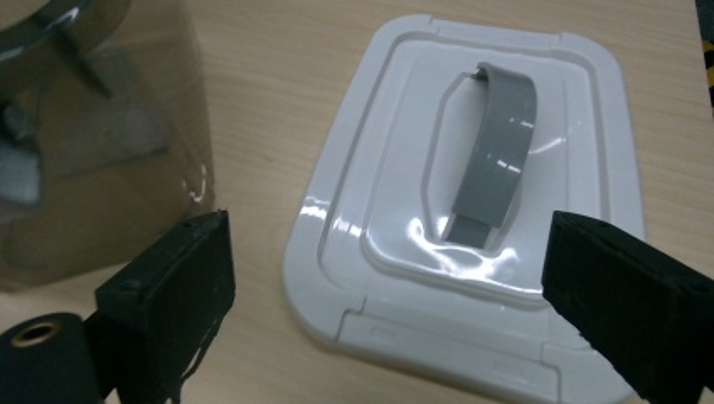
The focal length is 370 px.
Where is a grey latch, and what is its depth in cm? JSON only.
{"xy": [499, 155], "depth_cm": 17.0}
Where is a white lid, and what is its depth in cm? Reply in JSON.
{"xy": [430, 303], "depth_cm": 17.1}
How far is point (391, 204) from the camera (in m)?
0.194
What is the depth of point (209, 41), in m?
0.287
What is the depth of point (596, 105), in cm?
22.9
